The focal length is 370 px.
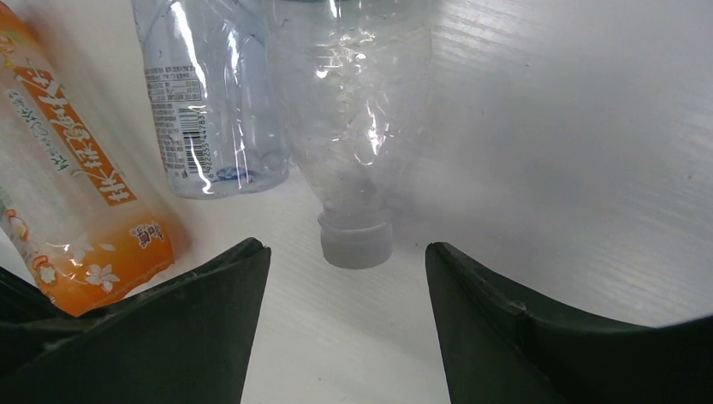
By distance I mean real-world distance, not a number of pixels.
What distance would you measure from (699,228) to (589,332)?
15.3 centimetres

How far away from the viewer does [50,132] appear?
0.18 metres

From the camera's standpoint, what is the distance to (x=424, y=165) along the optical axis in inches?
6.91

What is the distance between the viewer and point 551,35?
14.6 cm

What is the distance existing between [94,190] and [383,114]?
0.15 meters

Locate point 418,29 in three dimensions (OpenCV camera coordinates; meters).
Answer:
(0.027, -0.074, 0.158)

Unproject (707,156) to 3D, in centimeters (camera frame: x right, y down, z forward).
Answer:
(13.7, -1.8, 14.4)

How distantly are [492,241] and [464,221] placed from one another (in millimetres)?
17

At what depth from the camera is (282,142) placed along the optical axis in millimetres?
182

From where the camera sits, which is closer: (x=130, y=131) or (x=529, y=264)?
(x=529, y=264)

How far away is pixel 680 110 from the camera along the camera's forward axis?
0.14 m

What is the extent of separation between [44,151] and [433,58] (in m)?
0.19

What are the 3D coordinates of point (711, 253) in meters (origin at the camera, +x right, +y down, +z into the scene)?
(0.148, 0.022, 0.154)

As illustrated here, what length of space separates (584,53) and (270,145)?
135 mm

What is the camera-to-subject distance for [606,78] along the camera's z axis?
14.5 cm

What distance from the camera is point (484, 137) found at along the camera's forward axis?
0.16 metres

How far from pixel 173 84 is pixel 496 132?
0.13 m

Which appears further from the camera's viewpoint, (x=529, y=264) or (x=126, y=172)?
(x=126, y=172)

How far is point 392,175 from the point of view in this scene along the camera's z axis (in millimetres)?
181

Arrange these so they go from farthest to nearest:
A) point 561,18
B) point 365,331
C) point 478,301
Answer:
point 365,331 > point 561,18 > point 478,301

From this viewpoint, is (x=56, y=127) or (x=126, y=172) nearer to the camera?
(x=56, y=127)

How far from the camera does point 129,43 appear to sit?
7.82 inches

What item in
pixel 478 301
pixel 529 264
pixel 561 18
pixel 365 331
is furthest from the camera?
pixel 365 331
